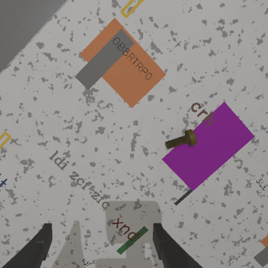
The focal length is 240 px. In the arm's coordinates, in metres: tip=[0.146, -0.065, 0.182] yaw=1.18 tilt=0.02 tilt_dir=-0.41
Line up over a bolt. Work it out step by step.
Bolt: at (183, 139)
Where the gripper would land: (103, 175)
Offset right in the picture ≈ 0.074 m
Offset up in the picture ≈ 0.041 m
Picture right, in the arm's axes = (cos(yaw), sin(yaw)) = (cos(1.18), sin(1.18)) = (0.381, 0.925)
Picture up, in the arm's axes = (-sin(yaw), cos(yaw)) = (-0.925, 0.381)
Move = offset right × picture right + offset up × picture up = 0.074 × (0.381, 0.925) + 0.041 × (-0.925, 0.381) = (-0.010, 0.084) m
New position = tip + move = (0.146, -0.065) + (-0.010, 0.084) = (0.136, 0.019) m
Length of the move = √((-0.010)² + 0.084²) = 0.085 m
Lined up already (within 0.02 m)? 0.085 ≥ 0.02, so no
